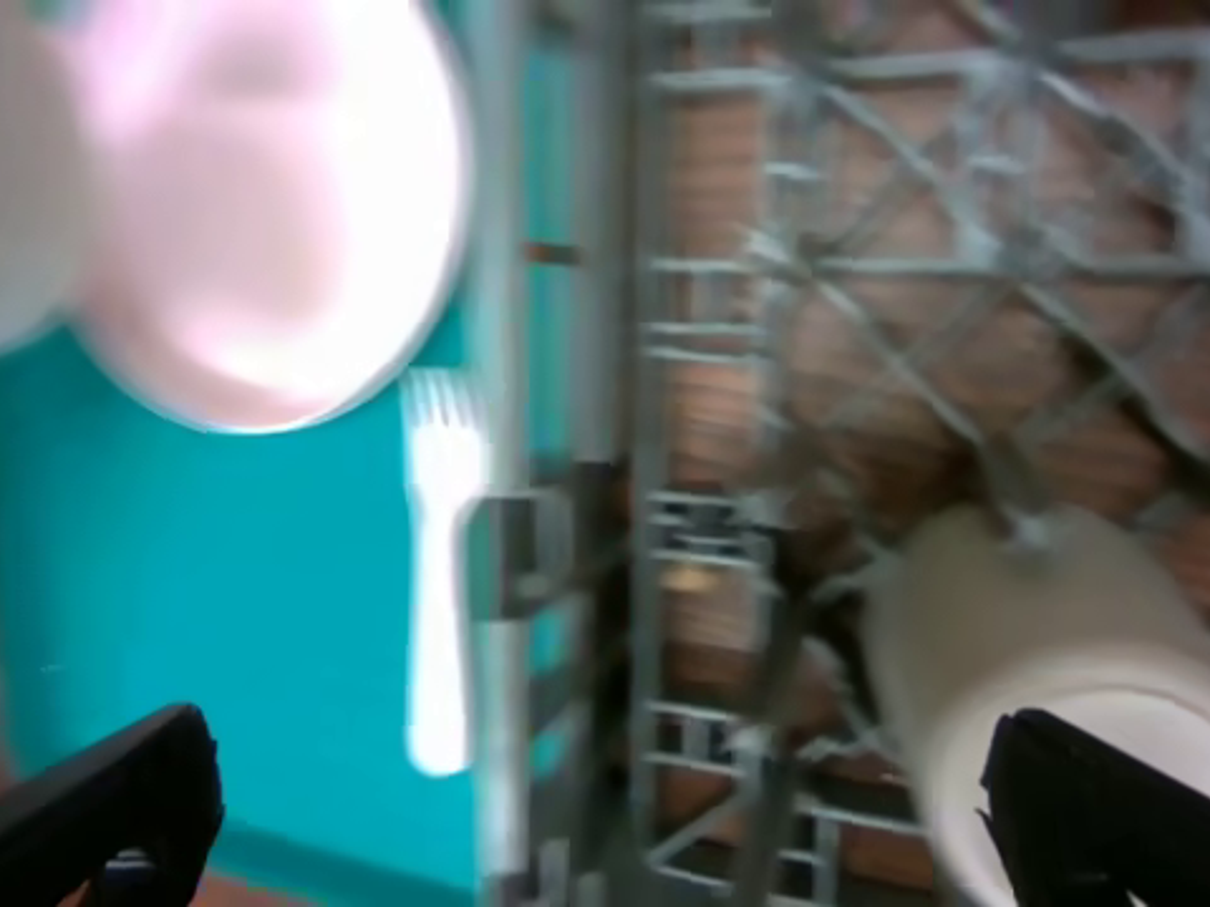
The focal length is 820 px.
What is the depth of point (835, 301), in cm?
23.8
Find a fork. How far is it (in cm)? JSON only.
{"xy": [449, 457], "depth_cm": 29.3}
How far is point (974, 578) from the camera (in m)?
0.169
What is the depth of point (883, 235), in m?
0.234
